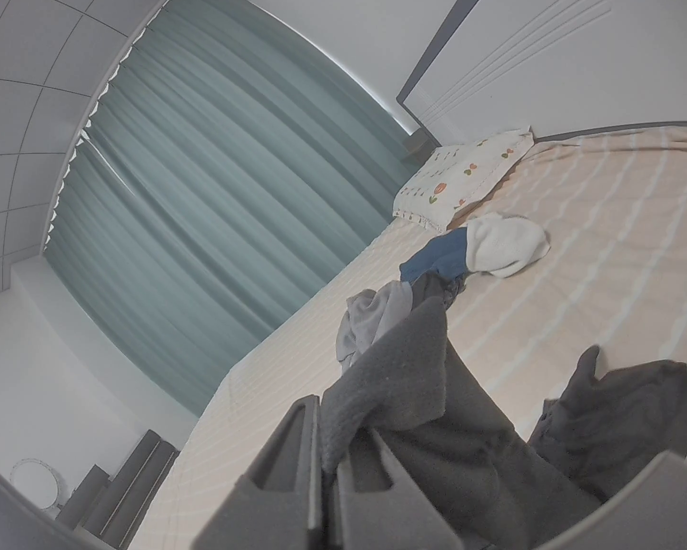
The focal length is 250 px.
How far is point <176, 407> located from point <274, 264>?
A: 1.39 metres
B: 2.10 metres
C: 3.18 metres
Answer: B: 2.10 metres
Point <280, 320> — depth?
A: 1.85 metres
B: 0.96 metres
C: 0.49 metres
Answer: A: 1.85 metres
As seen in the photo, which lies farther from the camera: point <377, 285> or point <314, 166>?
A: point <377, 285>
B: point <314, 166>
Answer: B: point <314, 166>
